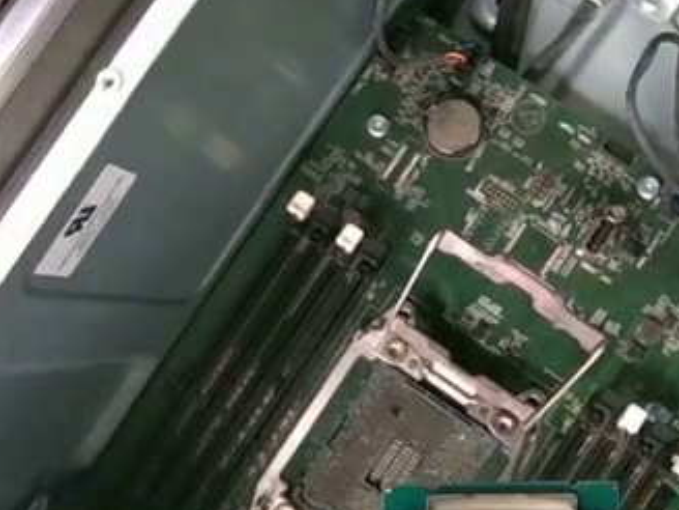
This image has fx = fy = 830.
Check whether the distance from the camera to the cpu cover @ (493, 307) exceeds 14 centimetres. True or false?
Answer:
true
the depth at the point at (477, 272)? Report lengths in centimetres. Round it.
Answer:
Approximately 29 centimetres.
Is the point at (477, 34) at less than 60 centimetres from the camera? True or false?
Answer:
true
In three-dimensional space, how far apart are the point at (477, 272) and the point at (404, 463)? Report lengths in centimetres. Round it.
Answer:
Around 7 centimetres, point to point.
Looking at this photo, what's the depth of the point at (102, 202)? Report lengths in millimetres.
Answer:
The depth is 202 millimetres.
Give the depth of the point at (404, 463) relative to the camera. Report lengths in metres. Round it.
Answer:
It's roughly 0.29 metres from the lens.
